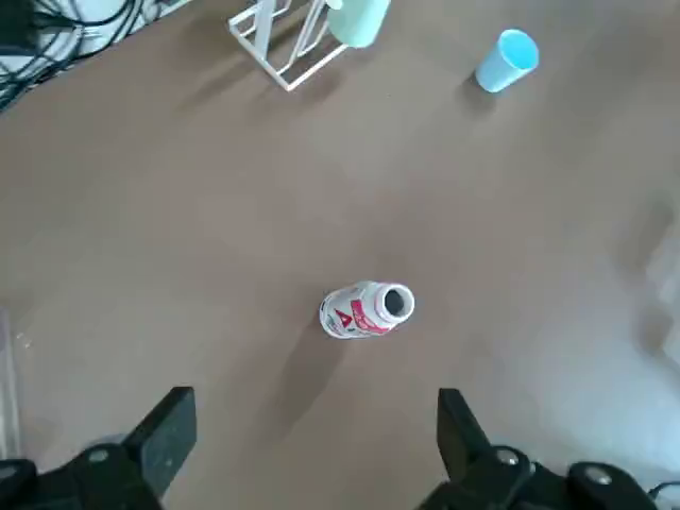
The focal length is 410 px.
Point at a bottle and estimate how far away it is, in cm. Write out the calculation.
Pixel: (367, 310)
Opposite edges: (361, 281), (371, 335)
Span in pixels = sqrt((371 - 361)^2 + (335 - 281)^2) = 55 px
Actual span: about 6.1 cm
Distance from the camera = focal length * actual span / span in pixels = 410 * 6.1 / 55 = 45.5 cm
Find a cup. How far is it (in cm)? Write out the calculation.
Pixel: (506, 61)
Opposite edges: (492, 49), (521, 78)
Span in pixels = sqrt((521 - 492)^2 + (78 - 49)^2) = 41 px
Actual span: about 7.1 cm
Distance from the camera = focal length * actual span / span in pixels = 410 * 7.1 / 41 = 71.0 cm
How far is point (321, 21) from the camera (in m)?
0.676
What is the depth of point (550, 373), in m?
0.677
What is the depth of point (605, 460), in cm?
67.2
